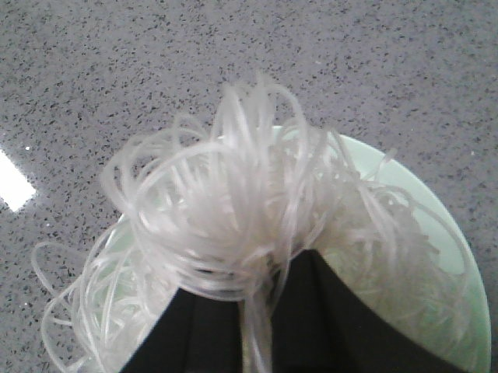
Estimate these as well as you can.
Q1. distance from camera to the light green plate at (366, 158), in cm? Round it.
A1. ~21cm

